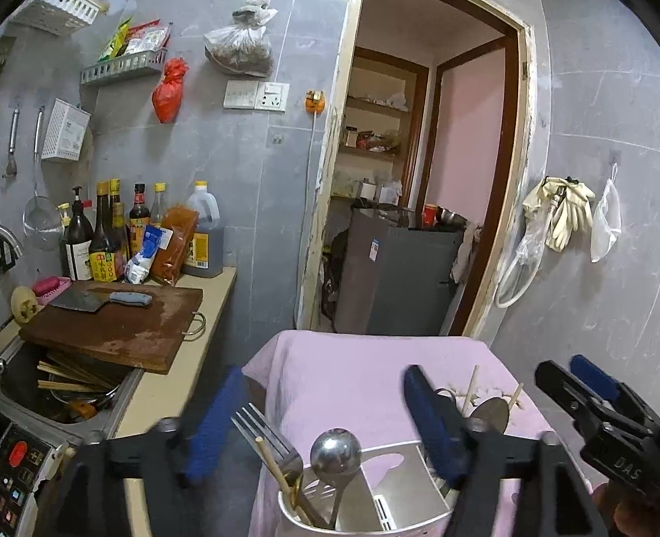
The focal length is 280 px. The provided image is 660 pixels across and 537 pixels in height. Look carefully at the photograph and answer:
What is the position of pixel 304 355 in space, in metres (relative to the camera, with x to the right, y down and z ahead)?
(-0.044, 0.149, 0.462)

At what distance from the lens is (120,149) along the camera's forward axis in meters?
0.608

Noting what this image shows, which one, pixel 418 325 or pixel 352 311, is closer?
pixel 418 325

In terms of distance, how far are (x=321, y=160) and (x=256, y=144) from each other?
186 mm

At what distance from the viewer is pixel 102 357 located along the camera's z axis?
0.320 m

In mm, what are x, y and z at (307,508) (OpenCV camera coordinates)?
(-14, 165, 141)

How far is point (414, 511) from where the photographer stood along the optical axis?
0.577ft

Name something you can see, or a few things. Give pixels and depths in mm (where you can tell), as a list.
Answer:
- ladle (336, 448): 174 mm
- fork (263, 434)

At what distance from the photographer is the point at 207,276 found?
2.283 feet

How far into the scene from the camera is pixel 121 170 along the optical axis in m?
0.630

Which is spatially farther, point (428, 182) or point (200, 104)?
point (428, 182)

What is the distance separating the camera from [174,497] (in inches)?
1.67

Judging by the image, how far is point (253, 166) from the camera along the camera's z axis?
2.343ft

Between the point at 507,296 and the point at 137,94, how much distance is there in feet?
4.822

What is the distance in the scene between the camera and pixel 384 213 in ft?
5.121

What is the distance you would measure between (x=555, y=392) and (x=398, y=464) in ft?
0.512

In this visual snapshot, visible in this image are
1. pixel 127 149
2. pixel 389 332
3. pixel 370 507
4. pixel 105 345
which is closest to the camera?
pixel 370 507

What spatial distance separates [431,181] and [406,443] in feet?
6.337
